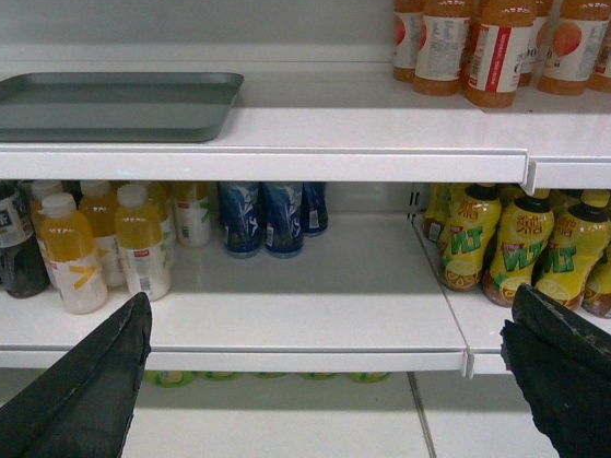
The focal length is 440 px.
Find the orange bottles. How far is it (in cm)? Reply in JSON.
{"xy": [498, 22], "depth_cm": 55.5}
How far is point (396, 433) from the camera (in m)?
0.767
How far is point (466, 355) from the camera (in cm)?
60.3
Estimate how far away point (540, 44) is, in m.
0.668
